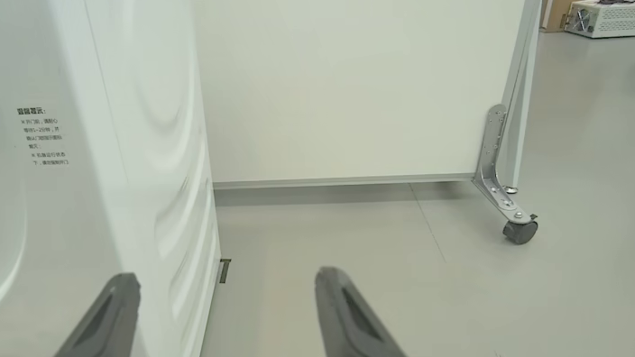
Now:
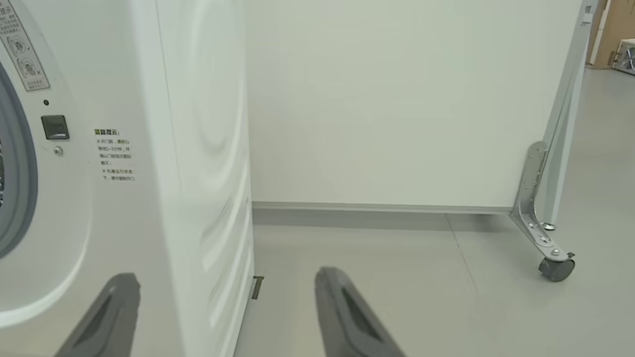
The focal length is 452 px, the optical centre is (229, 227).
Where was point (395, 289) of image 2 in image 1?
[363, 263]
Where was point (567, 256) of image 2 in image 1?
[530, 218]
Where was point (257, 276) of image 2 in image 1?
[223, 259]
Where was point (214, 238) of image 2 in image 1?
[170, 222]
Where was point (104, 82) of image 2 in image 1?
[22, 54]
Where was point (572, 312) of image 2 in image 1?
[537, 273]
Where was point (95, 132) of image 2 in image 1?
[18, 111]
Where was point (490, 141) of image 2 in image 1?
[449, 107]
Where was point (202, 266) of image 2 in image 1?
[158, 253]
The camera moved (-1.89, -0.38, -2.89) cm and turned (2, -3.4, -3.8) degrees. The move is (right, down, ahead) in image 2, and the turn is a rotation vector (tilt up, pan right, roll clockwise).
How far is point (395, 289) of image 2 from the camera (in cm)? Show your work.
In image 1: (363, 263)
Lens distortion: small
Corrected for the turn = (363, 263) rotated by (-2, 3.4, 3.8) degrees = (390, 290)
Parallax in x = 390 - 395 = -5 px, too small to triangulate
Estimated depth ≈ 90.8 cm
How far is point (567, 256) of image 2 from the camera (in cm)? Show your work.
In image 1: (530, 218)
Lens distortion: small
Corrected for the turn = (530, 218) rotated by (-2, 3.4, 3.8) degrees = (570, 255)
Parallax in x = 570 - 567 = 3 px, too small to triangulate
Estimated depth ≈ 87.7 cm
